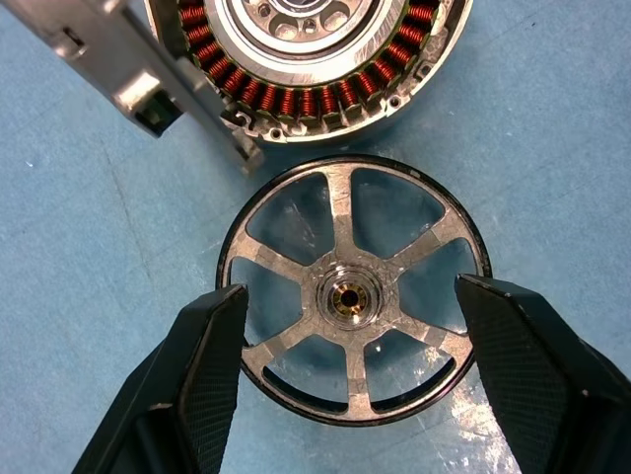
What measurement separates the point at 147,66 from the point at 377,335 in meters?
0.09

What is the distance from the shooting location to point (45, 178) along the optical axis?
0.15m

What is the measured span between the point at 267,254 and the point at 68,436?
0.13m

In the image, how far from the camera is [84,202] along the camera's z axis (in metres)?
0.15

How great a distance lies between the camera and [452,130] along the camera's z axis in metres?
0.13

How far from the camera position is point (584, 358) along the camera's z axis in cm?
6.4

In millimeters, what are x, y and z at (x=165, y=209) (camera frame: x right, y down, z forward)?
(-57, -12, 145)

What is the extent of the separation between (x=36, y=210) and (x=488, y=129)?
172mm

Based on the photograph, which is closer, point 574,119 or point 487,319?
point 487,319

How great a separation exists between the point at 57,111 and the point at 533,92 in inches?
6.72

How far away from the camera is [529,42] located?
0.402ft

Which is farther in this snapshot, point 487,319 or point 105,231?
point 105,231

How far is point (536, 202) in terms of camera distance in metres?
0.13

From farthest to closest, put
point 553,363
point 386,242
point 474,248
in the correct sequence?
point 386,242, point 474,248, point 553,363

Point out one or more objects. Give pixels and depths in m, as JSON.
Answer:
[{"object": "spoked rotor", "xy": [352, 292], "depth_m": 0.116}]

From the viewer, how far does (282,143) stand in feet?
0.39

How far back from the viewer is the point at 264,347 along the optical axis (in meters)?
0.12

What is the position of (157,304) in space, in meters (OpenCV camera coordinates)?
(-0.063, 0.025, 0.152)
